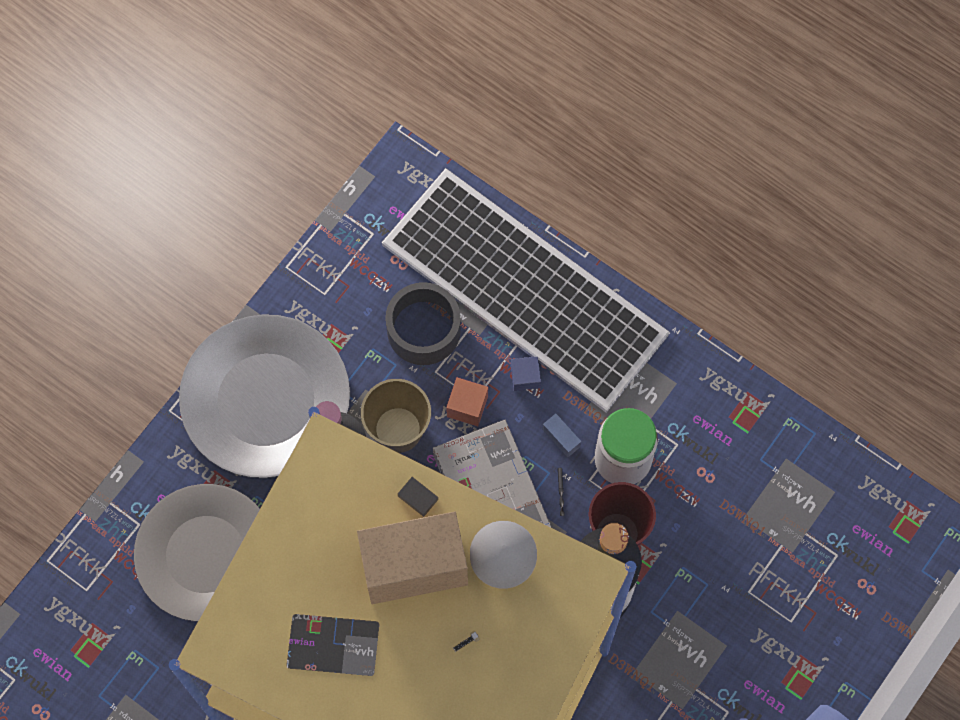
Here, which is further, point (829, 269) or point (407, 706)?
point (829, 269)

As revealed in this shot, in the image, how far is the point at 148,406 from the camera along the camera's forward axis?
340.1cm

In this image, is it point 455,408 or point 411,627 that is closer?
point 411,627

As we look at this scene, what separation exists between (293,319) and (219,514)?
260 millimetres

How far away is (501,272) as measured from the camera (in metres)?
2.69

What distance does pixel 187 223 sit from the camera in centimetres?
349.8

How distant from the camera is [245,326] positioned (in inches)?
104.69

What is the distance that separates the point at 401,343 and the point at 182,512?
33.7 cm

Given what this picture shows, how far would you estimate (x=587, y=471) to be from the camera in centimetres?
262.2

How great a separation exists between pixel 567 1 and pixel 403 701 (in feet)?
6.02

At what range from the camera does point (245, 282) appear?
3.47 metres

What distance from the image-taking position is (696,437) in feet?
8.65

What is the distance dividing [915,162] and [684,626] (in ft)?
4.14

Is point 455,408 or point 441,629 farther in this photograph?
point 455,408

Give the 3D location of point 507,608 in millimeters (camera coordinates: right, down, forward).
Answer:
(27, 244, 2095)

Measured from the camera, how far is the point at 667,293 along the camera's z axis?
11.357ft

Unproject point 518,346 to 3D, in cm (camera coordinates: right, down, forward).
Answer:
(4.8, -1.7, 266.7)

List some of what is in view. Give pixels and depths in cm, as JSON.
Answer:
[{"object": "box", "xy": [413, 557], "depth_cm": 203.1}, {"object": "card", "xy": [333, 645], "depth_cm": 208.3}]
